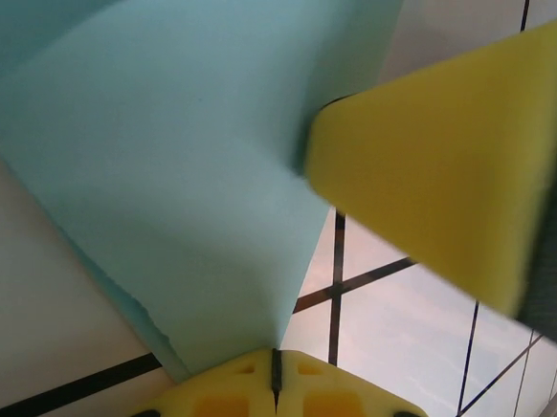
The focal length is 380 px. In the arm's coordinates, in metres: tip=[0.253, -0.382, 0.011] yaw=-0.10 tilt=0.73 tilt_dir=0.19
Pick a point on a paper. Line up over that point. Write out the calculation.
Paper: at (188, 172)
Where the gripper would land: (268, 364)
Offset right in the picture ≈ -0.020 m
Offset up in the picture ≈ 0.049 m
Picture right, in the arm's axes = (cos(yaw), sin(yaw)) = (cos(-0.10), sin(-0.10)) = (0.995, -0.100)
Picture up, in the arm's axes = (-sin(yaw), cos(yaw)) = (0.100, 0.995)
Move = offset right × picture right + offset up × picture up = -0.020 × (0.995, -0.100) + 0.049 × (0.100, 0.995) = (-0.015, 0.051) m
New position = tip + move = (0.253, -0.382) + (-0.015, 0.051) = (0.238, -0.331) m
Distance to move = √((-0.015)² + 0.051²) = 0.053 m
Already lined up (within 0.02 m)? 0.053 ≥ 0.02, so no
